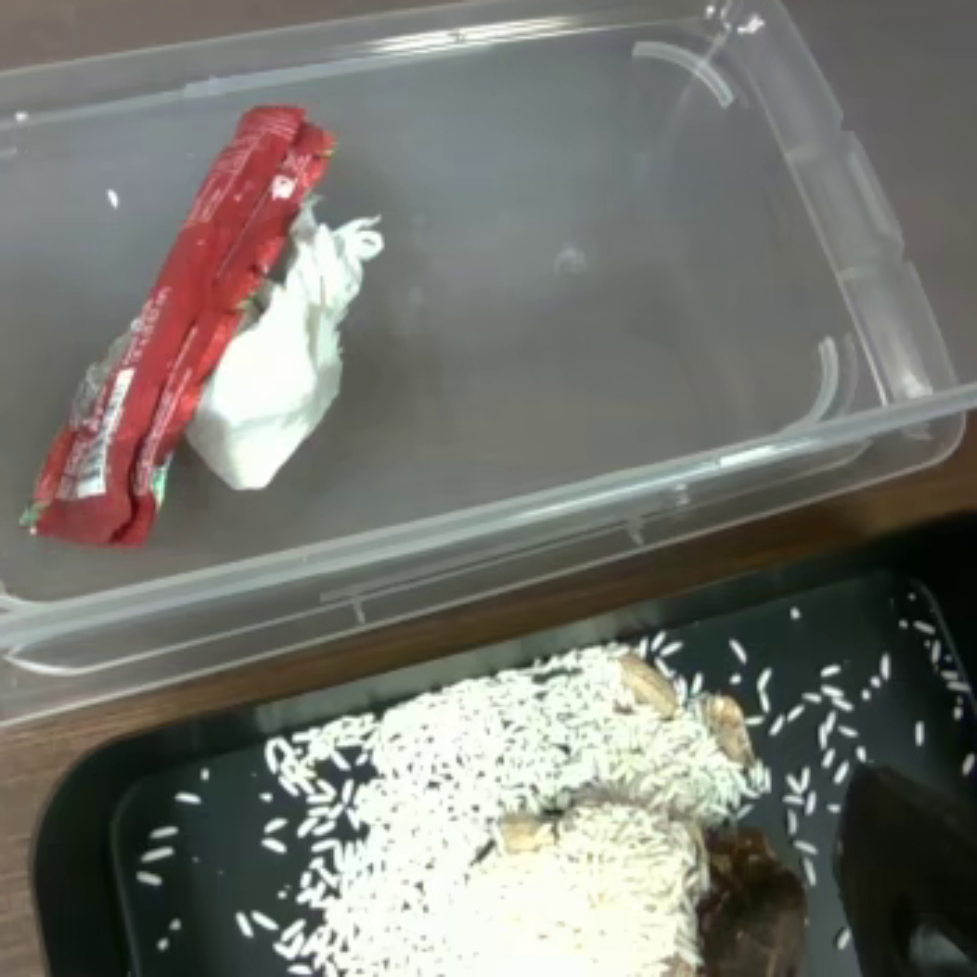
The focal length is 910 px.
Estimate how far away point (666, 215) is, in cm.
29.4
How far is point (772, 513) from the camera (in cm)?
27.0
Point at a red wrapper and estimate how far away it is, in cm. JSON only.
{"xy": [96, 494], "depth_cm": 20.7}
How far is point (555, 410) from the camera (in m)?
0.271
